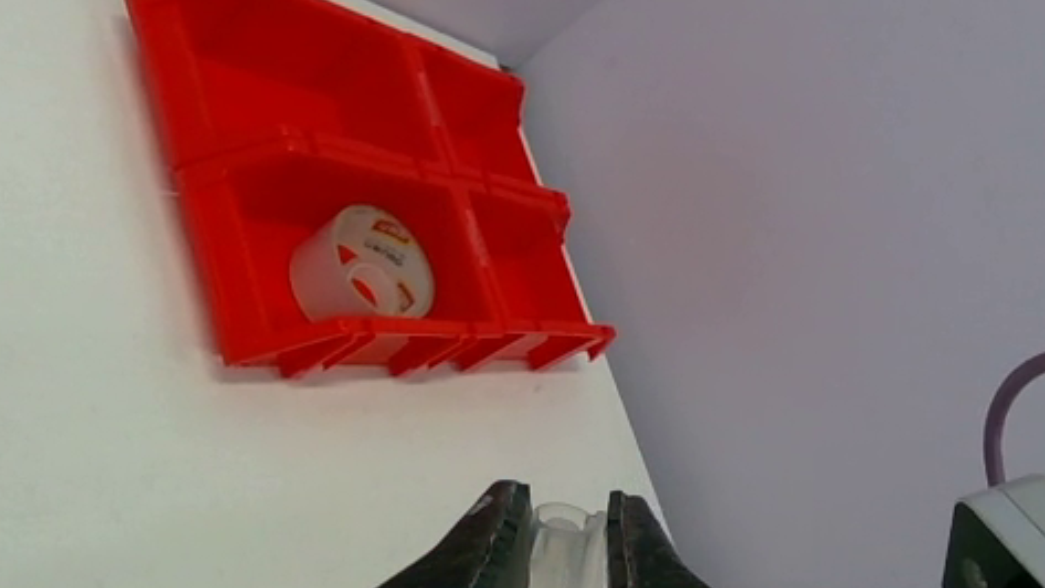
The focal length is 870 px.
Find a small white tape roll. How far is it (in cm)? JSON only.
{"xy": [363, 266], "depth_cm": 58.7}
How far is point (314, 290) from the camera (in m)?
0.539
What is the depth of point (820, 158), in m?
0.758
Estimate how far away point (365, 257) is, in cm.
58.8
